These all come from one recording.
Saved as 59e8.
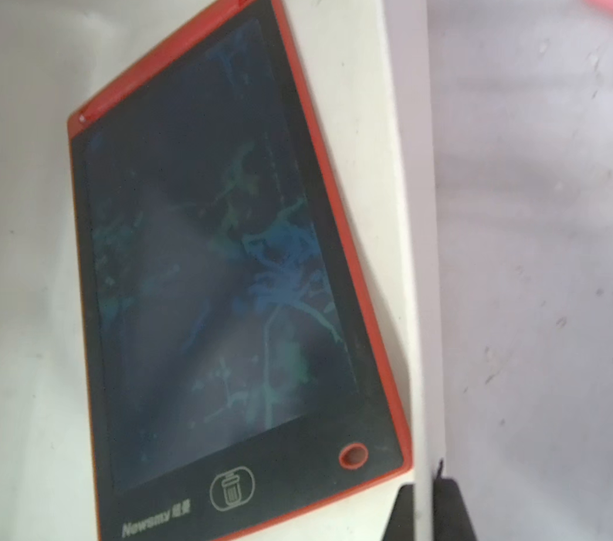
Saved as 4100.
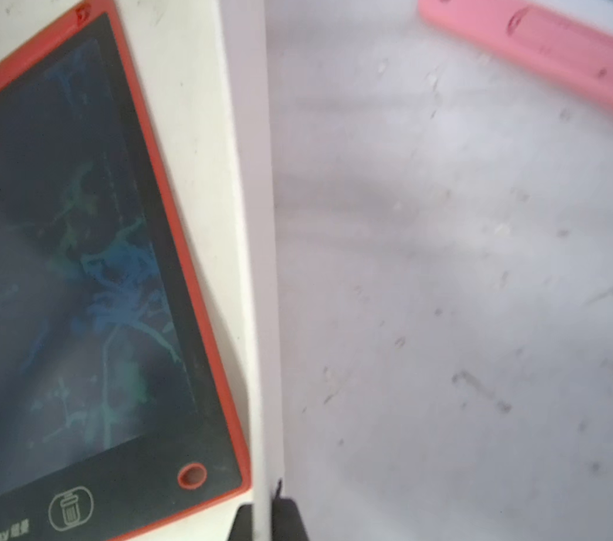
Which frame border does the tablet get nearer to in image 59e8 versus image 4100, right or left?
right
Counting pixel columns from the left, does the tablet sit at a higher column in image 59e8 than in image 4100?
yes
